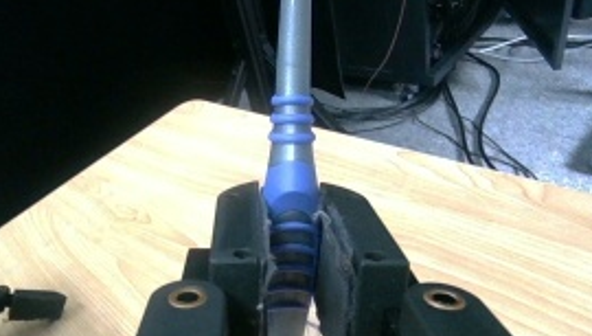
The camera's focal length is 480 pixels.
**Question:** What distance is the blue ribbed grip at column 292, row 124 from the camera at in centimetres? Answer in a sentence.
**Answer:** Looking through the camera, the blue ribbed grip at column 292, row 124 is about 10.5 cm away.

**Question:** What distance is point column 437, row 99 from the camera at in centimetres? Answer in a sentence.
**Answer:** Point column 437, row 99 lies at roughly 170.0 cm from the camera.

**Question:** depth from camera for point column 163, row 152
Give it in centimetres. Answer in a sentence.
**Answer:** The camera is separated from point column 163, row 152 by 54.9 cm.

**Question:** Which is farther out, point column 329, row 161 or point column 459, row 27? Answer in a sentence.
**Answer:** As for point column 329, row 161 and point column 459, row 27, the farther away is point column 459, row 27.

